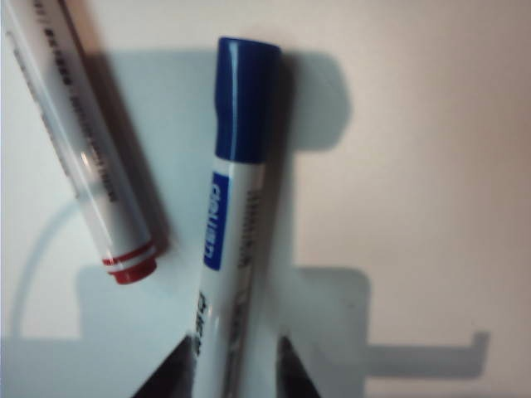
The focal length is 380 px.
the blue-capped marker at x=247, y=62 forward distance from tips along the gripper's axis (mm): 37
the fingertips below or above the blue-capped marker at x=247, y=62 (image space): below
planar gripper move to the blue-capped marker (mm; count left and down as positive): -3, -63
